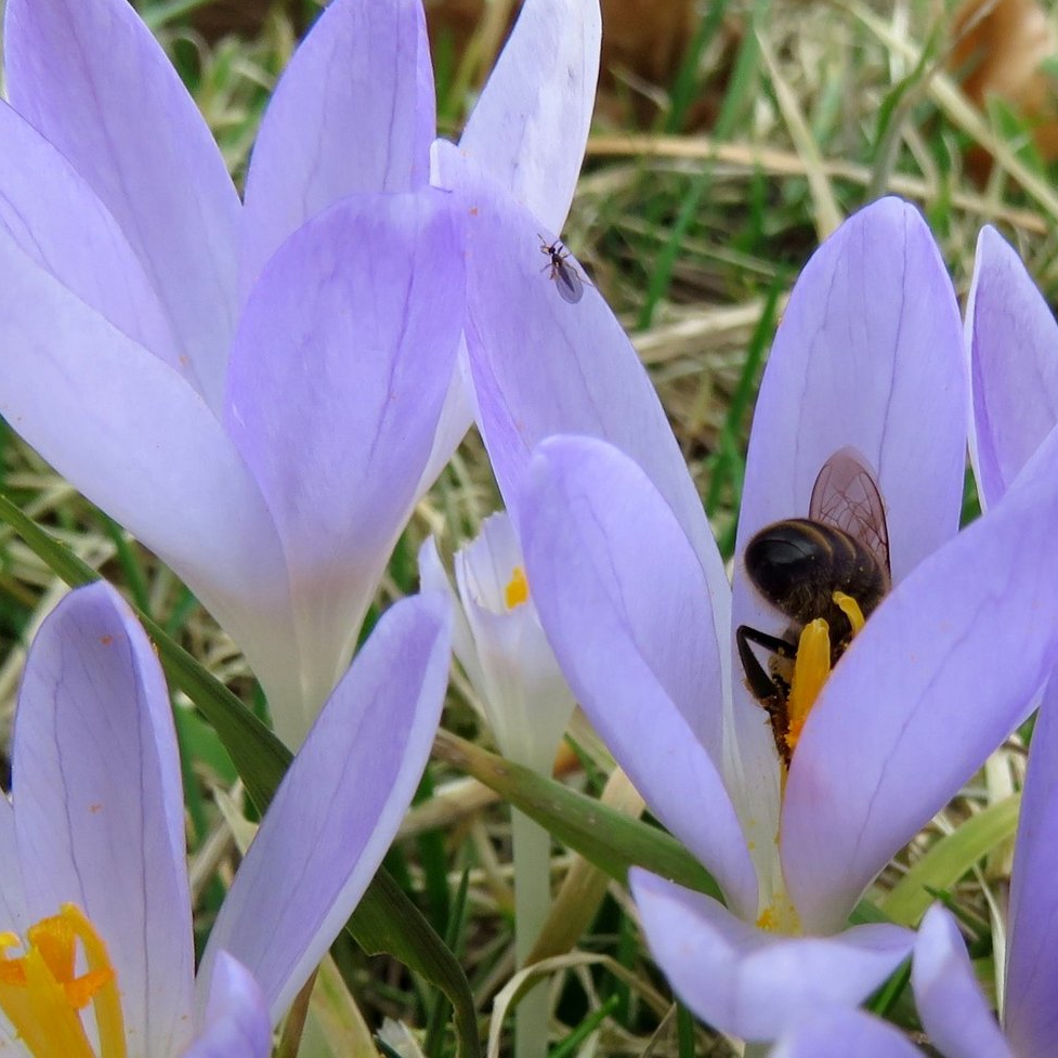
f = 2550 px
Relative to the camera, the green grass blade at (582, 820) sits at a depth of twelve centimetres.
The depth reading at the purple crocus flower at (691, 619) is eleven centimetres.
